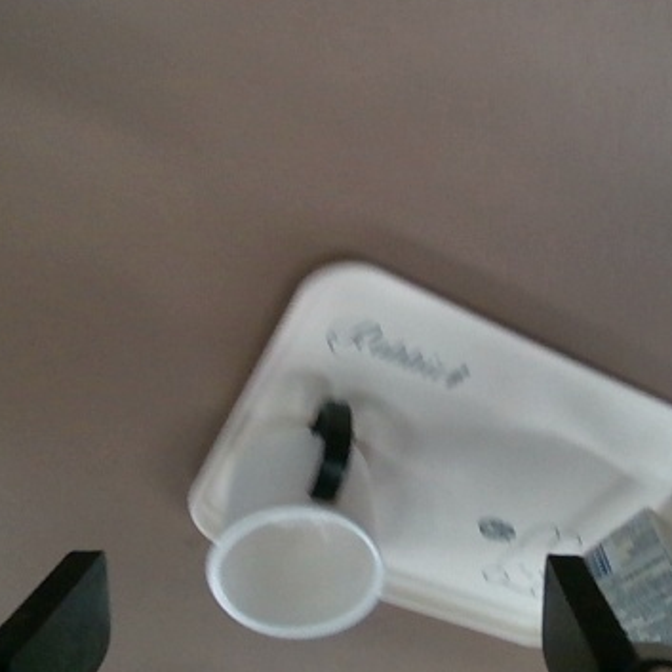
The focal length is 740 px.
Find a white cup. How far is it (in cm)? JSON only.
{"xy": [296, 562], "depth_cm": 44.1}
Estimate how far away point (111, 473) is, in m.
0.467
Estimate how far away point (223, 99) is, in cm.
36.8
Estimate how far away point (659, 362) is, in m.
0.456
